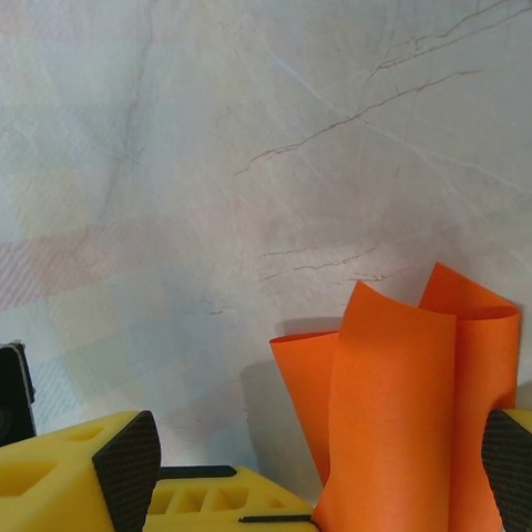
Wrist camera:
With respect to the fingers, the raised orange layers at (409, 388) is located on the right.
